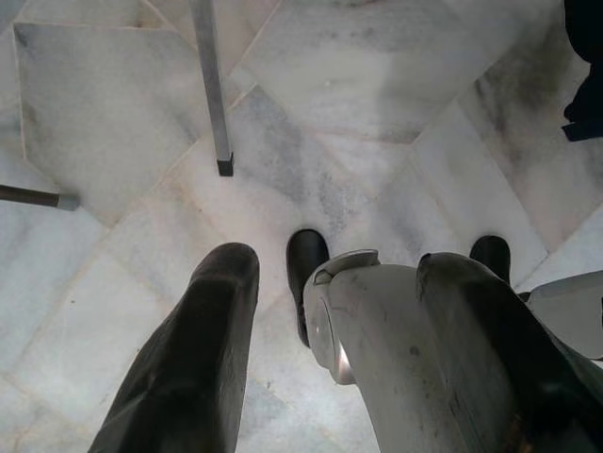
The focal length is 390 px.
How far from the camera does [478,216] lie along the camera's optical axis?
654 millimetres

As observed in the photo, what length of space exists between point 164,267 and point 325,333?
38.2cm

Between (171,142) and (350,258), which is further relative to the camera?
(171,142)

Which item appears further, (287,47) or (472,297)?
(287,47)

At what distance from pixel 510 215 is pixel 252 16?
54.6 cm

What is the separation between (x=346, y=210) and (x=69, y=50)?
1.677 feet

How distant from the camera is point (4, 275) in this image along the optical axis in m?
0.61

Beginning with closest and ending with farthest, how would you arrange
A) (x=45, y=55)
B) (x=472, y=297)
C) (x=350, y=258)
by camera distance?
(x=472, y=297)
(x=350, y=258)
(x=45, y=55)

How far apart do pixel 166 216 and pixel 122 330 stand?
0.20 m

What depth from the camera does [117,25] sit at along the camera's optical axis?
60.2 cm

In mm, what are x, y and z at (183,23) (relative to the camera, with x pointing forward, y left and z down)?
(607, 195, -327)

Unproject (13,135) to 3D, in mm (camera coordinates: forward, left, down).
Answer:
(601, 461, -146)

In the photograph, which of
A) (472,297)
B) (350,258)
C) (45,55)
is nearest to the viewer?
(472,297)

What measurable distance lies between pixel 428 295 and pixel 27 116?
0.72 m

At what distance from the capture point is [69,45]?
23.62 inches

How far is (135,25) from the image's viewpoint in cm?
60.4

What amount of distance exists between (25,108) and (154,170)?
8.76 inches

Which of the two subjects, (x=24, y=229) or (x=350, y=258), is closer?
(x=350, y=258)

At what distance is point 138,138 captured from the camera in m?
0.61

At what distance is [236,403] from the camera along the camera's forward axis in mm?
75

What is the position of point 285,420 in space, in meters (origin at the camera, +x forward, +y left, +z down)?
(0.646, 0.034, 0.326)

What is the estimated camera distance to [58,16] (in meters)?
0.60

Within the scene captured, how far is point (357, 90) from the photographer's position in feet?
2.08
